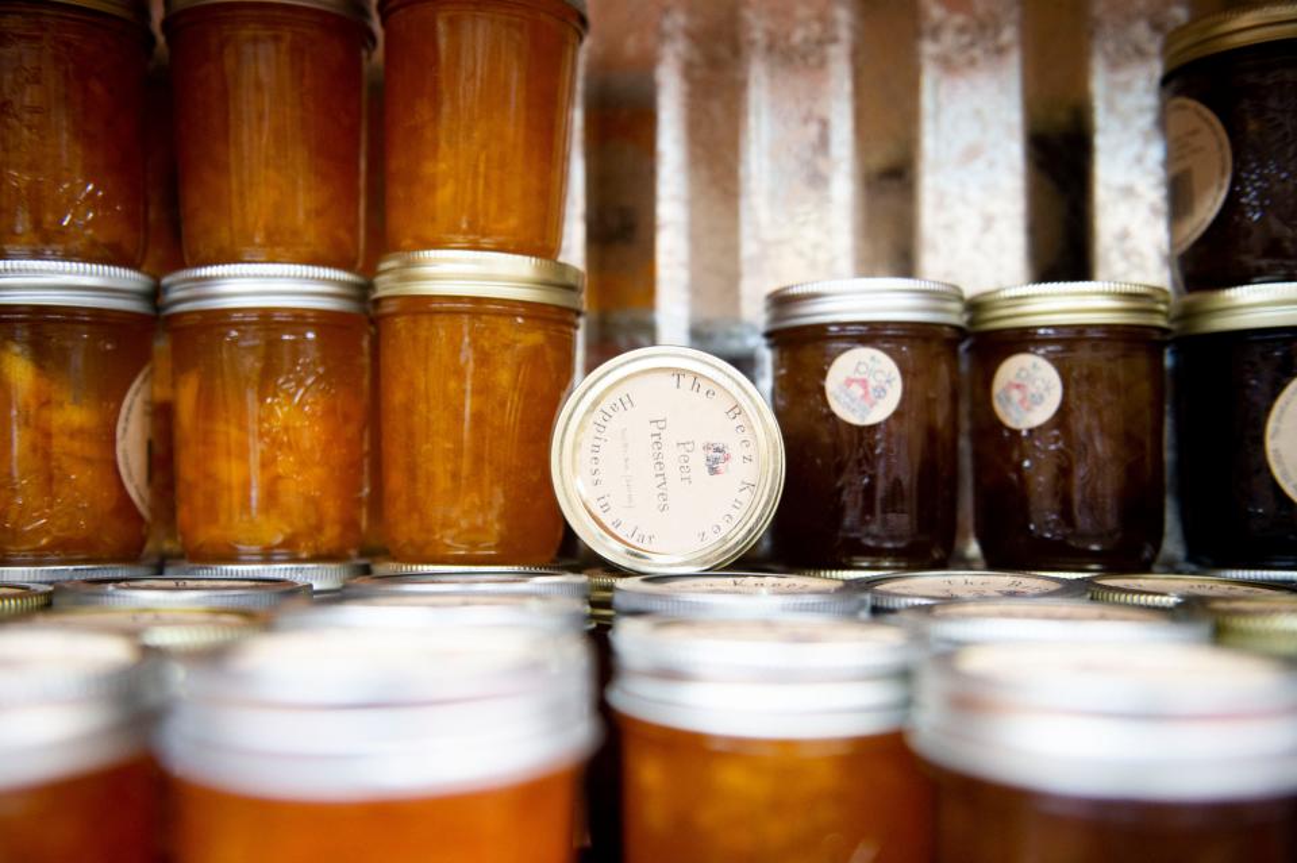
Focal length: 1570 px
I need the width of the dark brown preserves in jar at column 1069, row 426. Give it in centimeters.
5.9 cm
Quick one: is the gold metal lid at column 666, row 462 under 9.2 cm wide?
yes
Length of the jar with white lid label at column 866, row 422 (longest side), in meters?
0.089 m
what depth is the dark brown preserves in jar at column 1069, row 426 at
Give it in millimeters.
491 mm
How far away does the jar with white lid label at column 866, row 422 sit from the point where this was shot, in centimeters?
48.8 cm
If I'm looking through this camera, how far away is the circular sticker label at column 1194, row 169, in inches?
20.0 in
